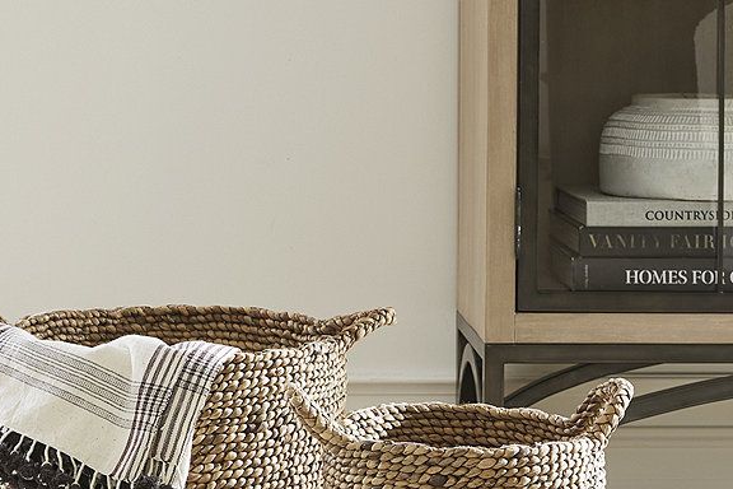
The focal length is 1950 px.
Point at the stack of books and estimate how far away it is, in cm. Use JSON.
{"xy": [635, 242], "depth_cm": 249.2}
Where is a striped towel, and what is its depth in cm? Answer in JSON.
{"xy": [85, 427], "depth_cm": 212.6}
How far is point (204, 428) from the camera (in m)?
2.160
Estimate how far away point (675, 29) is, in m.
2.479
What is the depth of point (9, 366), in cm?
219.1
